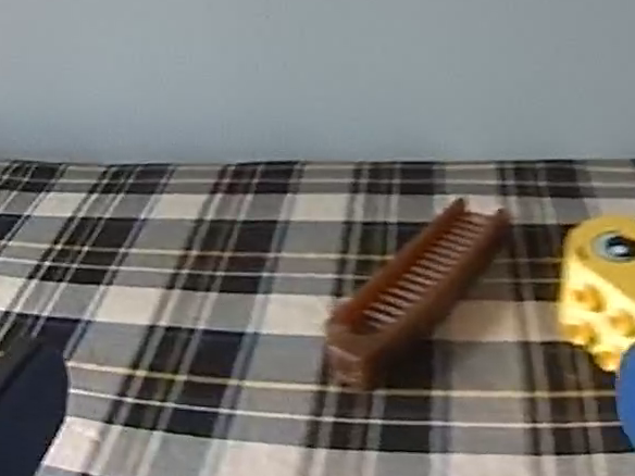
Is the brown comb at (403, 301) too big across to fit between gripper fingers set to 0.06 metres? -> No.
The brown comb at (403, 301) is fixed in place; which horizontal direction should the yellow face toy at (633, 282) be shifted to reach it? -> Left.
